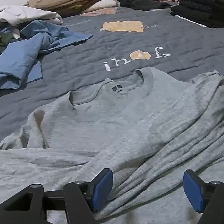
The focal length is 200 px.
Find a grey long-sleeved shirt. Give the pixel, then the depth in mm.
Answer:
(115, 118), 320 mm

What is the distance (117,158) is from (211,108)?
0.161m

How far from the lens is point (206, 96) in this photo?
29.0 centimetres

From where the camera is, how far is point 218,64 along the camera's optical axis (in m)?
0.463

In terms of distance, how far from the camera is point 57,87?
0.438m

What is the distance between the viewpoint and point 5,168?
0.241 meters

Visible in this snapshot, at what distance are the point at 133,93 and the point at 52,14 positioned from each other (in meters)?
0.895

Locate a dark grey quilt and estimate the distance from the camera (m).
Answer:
(169,50), 0.562 m

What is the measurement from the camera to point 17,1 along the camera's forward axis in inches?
53.16

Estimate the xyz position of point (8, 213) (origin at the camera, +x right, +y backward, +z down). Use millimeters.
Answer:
(-44, -67, 39)

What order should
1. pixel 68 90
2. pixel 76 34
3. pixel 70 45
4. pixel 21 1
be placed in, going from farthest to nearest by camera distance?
pixel 21 1 → pixel 76 34 → pixel 70 45 → pixel 68 90

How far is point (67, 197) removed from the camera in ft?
0.289

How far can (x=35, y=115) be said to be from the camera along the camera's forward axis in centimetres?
30.1

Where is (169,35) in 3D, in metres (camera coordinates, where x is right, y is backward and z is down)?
(0.202, -0.689, -0.284)

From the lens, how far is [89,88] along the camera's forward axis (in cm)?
37.9

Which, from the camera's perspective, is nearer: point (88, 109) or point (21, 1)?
point (88, 109)

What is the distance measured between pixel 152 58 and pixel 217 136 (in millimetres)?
322

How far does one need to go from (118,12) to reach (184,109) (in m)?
1.085

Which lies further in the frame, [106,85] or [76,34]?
[76,34]
